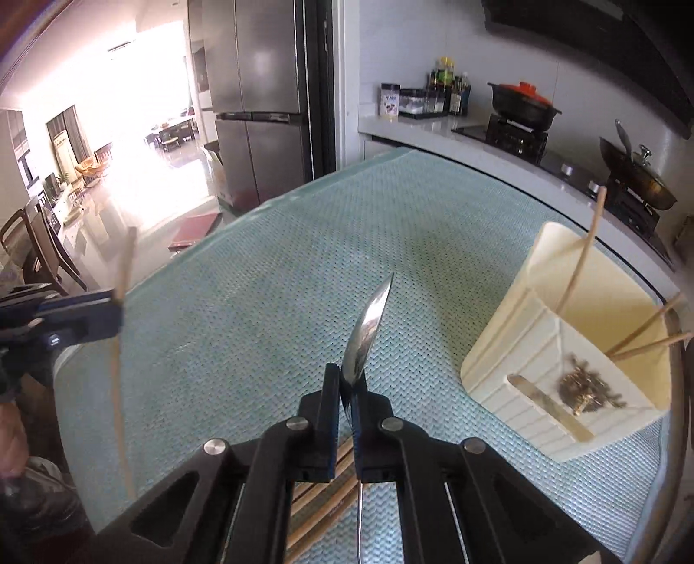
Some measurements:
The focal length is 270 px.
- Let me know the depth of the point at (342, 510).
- 14.2 cm
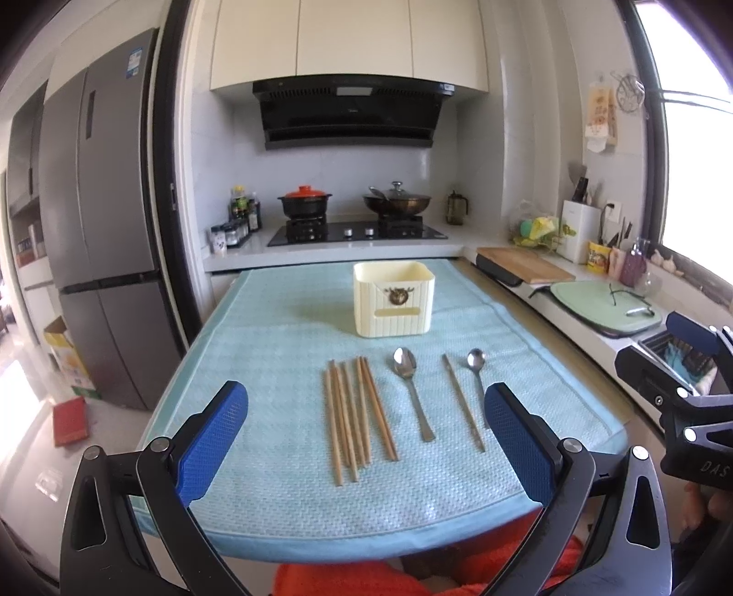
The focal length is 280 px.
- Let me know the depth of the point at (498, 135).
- 98.6 cm
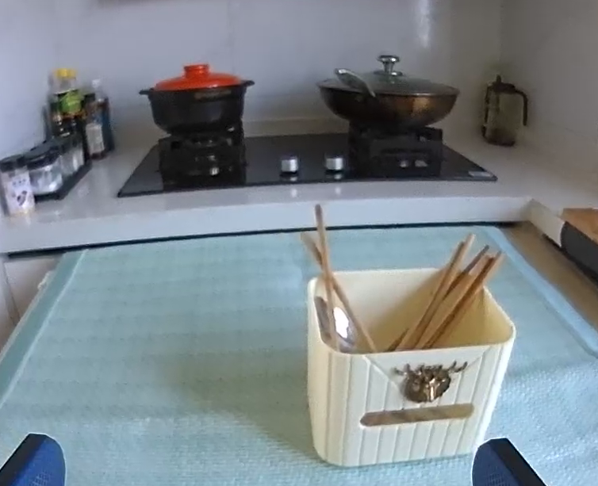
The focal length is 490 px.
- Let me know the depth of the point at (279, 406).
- 45.7 cm
